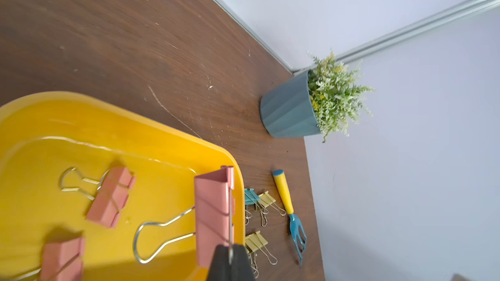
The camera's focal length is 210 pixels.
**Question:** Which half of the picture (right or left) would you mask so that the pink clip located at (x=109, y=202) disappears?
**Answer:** left

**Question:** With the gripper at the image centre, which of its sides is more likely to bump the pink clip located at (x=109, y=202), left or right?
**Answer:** left

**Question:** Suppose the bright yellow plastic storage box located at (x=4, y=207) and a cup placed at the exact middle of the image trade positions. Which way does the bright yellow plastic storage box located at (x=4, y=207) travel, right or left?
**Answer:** right

